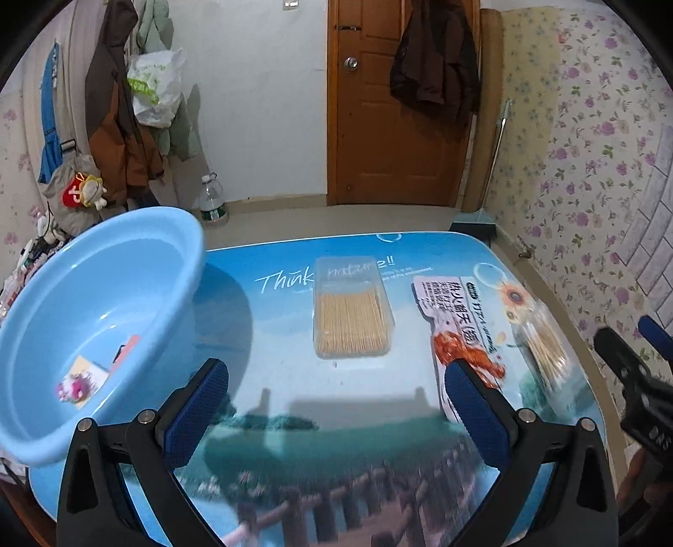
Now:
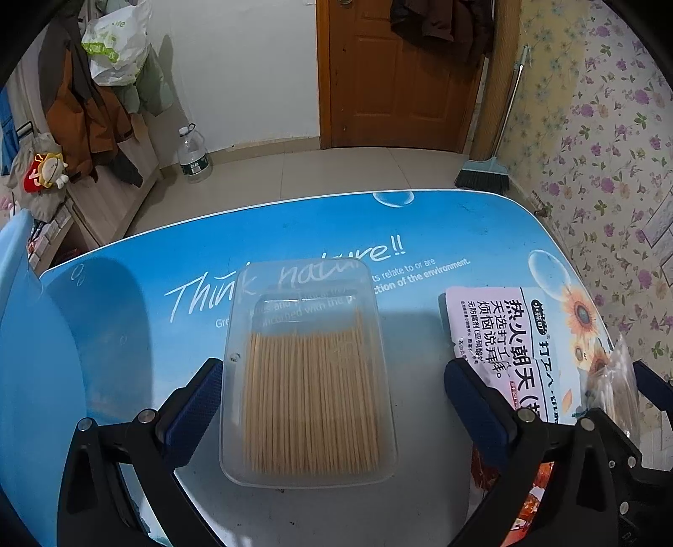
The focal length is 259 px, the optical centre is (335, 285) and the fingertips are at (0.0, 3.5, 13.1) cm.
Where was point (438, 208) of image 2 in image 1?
[416, 242]
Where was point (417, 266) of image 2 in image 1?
[401, 270]
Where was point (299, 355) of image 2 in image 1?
[343, 302]
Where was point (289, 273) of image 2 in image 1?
[332, 271]
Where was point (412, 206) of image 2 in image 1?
[400, 241]
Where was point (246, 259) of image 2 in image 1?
[306, 265]
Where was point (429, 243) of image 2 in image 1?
[409, 259]
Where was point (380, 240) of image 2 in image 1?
[380, 258]
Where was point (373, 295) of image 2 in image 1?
[380, 280]
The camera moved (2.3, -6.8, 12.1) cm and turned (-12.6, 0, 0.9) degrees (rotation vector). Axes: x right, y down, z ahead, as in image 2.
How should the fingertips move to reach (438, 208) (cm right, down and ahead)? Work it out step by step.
Same point in image 1: (416, 242)
Lens distortion: too large to triangulate
Depth by eye ~ 18.8 cm
Right of the camera ~ 8.2 cm
Down from the camera ~ -6.0 cm
From the fingertips = (right, down, depth) - fingertips = (8.2, -6.0, 18.8) - (0.0, 3.5, 13.1) = (8.2, -9.5, 5.7) cm
Between the fingers? no
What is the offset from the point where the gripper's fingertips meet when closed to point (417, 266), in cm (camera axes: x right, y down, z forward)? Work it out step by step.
Same point in image 1: (401, 270)
Lens distortion: small
Corrected for the turn = (401, 270) rotated by (12.6, 0, -0.9) degrees = (403, 210)
Parallax in y = 210 - 266 = -56 px
Pixels from centre = 210 - 285 = -75 px
Depth = (focal length * move down - pixels from centre * move ahead) / parallax = (259 * (-6.8) - (-75) * 12.1) / (-56) = (-1761.2 - (-907.5)) / (-56) = -853.7 / (-56) = 15.2 cm
Right of the camera ~ 5.0 cm
Down from the camera ~ -1.1 cm
From the fingertips = (right, down, depth) - fingertips = (5.0, -1.1, 15.2) - (0.0, 3.5, 13.1) = (5.0, -4.6, 2.1) cm
Between the fingers? no
